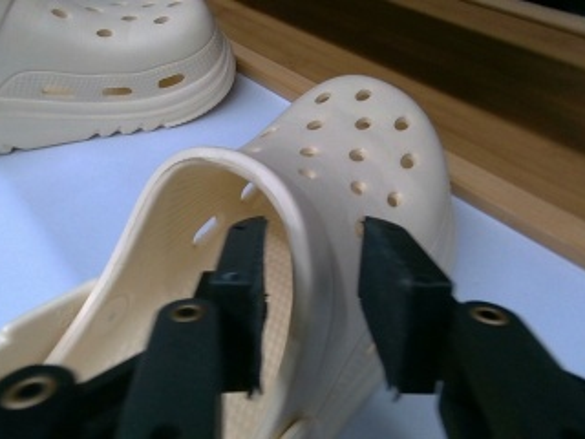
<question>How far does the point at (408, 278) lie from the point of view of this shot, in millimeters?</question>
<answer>about 73 mm</answer>
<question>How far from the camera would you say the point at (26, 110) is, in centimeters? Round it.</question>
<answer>about 25 cm</answer>
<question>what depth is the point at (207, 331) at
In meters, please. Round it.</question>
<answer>about 0.06 m</answer>
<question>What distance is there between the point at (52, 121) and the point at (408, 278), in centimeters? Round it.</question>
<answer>about 27 cm</answer>
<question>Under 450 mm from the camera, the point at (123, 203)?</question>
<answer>yes</answer>
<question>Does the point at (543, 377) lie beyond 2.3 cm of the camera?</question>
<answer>yes</answer>
